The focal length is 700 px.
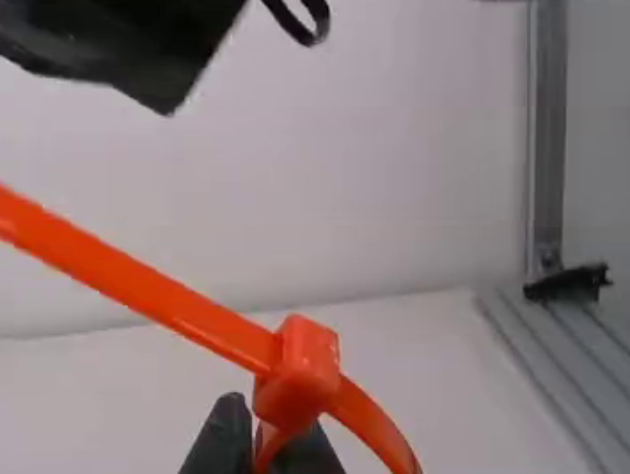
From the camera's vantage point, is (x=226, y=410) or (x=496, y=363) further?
(x=496, y=363)

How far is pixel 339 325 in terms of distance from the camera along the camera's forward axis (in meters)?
0.945

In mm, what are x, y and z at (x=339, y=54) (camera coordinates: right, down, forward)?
(31, -233, 872)

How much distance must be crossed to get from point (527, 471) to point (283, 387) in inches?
26.13

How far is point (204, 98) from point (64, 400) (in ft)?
1.335

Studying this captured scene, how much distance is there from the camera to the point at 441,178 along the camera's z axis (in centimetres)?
95.8

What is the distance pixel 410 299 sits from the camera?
99.5cm

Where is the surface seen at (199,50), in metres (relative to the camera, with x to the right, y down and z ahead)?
(-0.034, -0.055, 0.198)

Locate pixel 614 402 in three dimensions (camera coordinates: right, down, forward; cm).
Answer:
(29.0, 15.8, 71.6)

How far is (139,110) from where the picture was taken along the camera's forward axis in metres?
0.864

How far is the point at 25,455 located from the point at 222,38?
2.212 ft

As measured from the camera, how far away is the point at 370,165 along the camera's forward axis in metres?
0.939

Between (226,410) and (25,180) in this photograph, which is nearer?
(226,410)

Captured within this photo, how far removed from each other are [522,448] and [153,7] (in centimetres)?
62.9

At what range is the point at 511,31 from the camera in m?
0.890

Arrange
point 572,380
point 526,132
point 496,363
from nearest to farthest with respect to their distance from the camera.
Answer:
point 572,380 < point 496,363 < point 526,132

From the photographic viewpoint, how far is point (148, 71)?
187mm

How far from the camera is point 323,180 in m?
0.938

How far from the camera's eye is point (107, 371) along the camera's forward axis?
2.865ft

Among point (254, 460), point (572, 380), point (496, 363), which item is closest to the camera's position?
point (254, 460)

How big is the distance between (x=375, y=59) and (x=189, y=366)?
0.454 meters

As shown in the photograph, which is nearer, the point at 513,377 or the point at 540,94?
the point at 513,377

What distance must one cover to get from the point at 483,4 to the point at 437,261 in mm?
357
